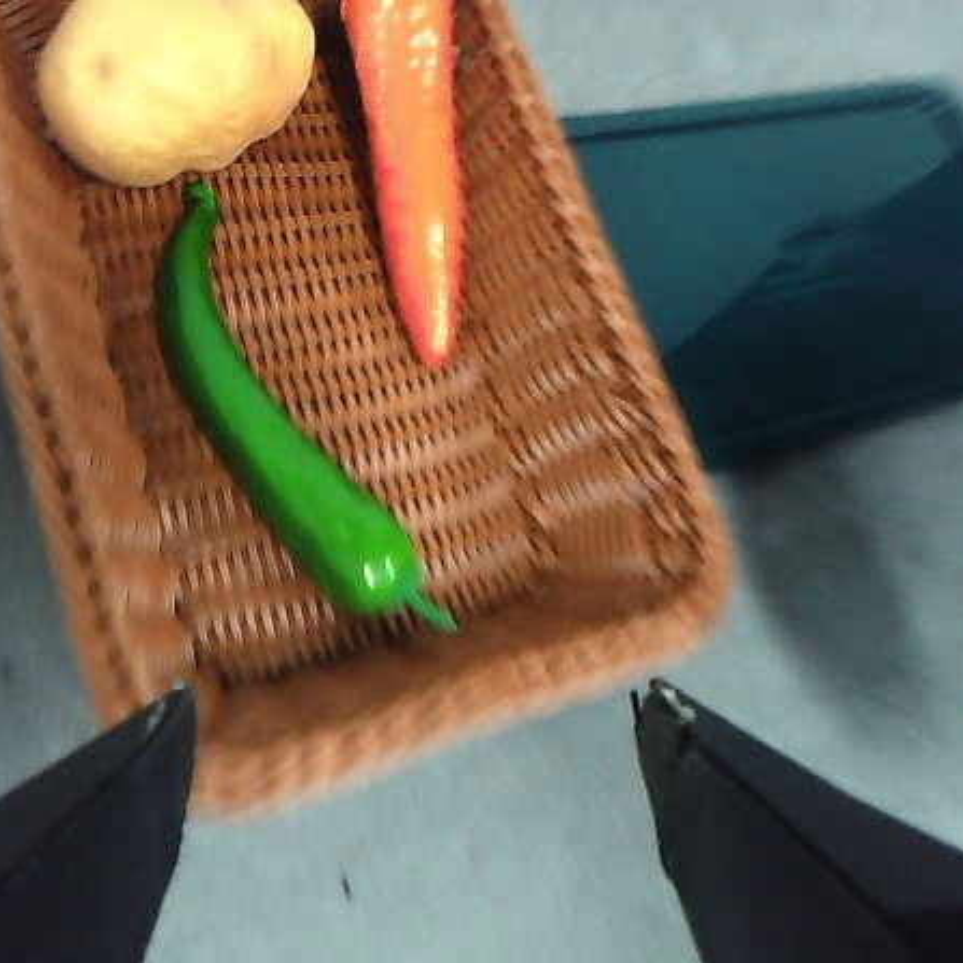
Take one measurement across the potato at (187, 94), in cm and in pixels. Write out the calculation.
Real size: about 8.5 cm
Endpoints: (37, 94), (302, 94)
Size in pixels = 302 - 37 = 265 px
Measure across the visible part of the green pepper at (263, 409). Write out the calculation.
Real size: about 14.3 cm
Endpoints: (169, 244), (382, 616)
Size in pixels = sqrt((382 - 169)^2 + (616 - 244)^2) = 429 px
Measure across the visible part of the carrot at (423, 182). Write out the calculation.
Real size: about 3.3 cm
Endpoints: (374, 185), (464, 180)
Size in pixels = sqrt((464 - 374)^2 + (185 - 180)^2) = 90 px
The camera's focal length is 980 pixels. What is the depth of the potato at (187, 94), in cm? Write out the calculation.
Depth = focal length * real size / size in pixels = 980 * 8.5 / 265 = 31.4 cm
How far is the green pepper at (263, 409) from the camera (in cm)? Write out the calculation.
Depth = focal length * real size / size in pixels = 980 * 14.3 / 429 = 32.7 cm
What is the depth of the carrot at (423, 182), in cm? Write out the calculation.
Depth = focal length * real size / size in pixels = 980 * 3.3 / 90 = 35.9 cm
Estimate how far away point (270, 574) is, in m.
0.315
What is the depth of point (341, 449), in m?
0.336
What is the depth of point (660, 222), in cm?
42.2
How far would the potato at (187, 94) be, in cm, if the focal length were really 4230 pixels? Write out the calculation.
Depth = focal length * real size / size in pixels = 4230 * 8.5 / 265 = 135.7 cm
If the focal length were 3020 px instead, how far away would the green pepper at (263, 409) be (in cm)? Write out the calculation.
Depth = focal length * real size / size in pixels = 3020 * 14.3 / 429 = 100.7 cm
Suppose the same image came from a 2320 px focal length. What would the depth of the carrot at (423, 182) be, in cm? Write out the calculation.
Depth = focal length * real size / size in pixels = 2320 * 3.3 / 90 = 85.1 cm
